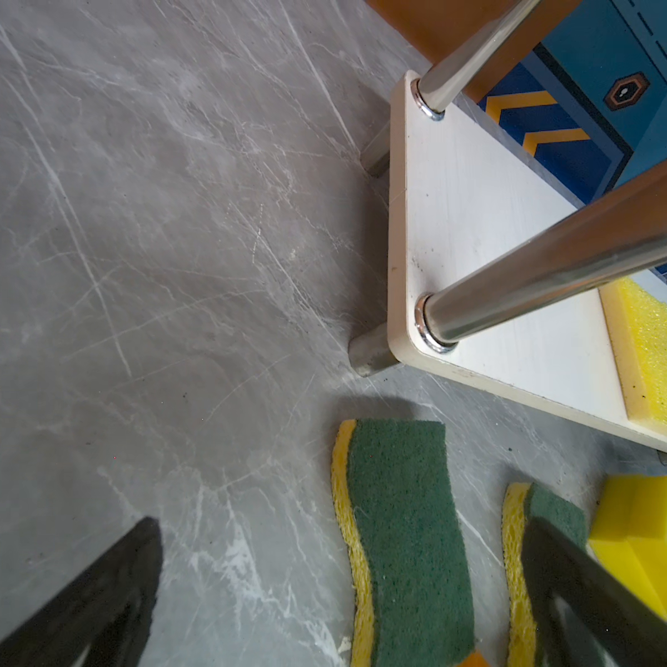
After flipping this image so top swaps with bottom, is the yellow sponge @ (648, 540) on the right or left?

Right.

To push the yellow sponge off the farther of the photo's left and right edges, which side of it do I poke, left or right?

Right.

